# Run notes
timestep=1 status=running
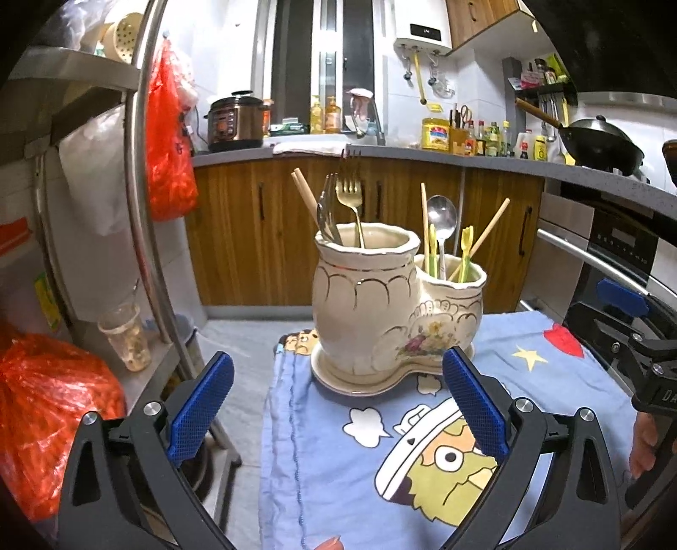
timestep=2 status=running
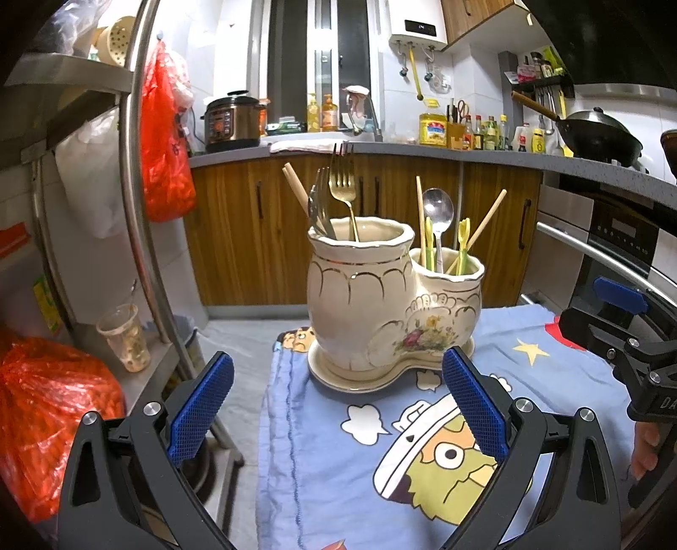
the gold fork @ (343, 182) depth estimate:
0.24 m
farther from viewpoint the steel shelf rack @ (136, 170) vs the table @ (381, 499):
The steel shelf rack
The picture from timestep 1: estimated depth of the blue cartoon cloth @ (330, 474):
0.16 m
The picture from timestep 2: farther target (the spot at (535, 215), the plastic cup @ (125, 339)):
The spot at (535, 215)
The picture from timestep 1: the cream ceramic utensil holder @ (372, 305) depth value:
0.19 m
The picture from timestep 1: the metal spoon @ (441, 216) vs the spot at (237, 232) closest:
The metal spoon @ (441, 216)
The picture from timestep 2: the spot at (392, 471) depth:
0.16 m
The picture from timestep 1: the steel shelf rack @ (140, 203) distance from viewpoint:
0.27 m
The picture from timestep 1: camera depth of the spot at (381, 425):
0.21 m
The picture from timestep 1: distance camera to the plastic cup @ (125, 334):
0.26 m
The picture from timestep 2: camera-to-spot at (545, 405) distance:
0.19 m
